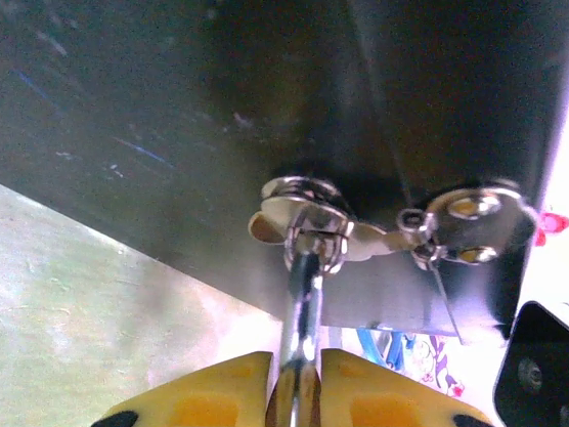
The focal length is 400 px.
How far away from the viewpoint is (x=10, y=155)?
0.065 meters

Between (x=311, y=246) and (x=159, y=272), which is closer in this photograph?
(x=311, y=246)

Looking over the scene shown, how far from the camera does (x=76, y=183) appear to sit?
7.3cm

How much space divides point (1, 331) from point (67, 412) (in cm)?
2.3

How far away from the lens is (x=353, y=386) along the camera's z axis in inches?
2.81

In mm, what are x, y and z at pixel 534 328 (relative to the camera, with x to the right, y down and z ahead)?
(75, 34, 118)

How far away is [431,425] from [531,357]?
8.0 centimetres

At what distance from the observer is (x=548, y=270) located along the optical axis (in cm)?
56.2

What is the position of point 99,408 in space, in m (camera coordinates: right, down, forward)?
(-0.042, 0.044, 0.090)

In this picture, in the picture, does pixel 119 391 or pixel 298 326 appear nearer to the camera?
pixel 298 326

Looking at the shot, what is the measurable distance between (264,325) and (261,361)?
0.251 ft

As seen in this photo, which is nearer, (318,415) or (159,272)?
(318,415)

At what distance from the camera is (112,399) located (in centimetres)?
9.2

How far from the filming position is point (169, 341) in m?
0.110

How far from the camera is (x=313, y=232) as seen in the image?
2.83 inches

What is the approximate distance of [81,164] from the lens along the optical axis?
67 millimetres

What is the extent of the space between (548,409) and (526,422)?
0.011 meters

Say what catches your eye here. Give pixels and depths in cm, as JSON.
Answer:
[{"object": "hasp", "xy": [306, 213], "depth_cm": 6.7}]
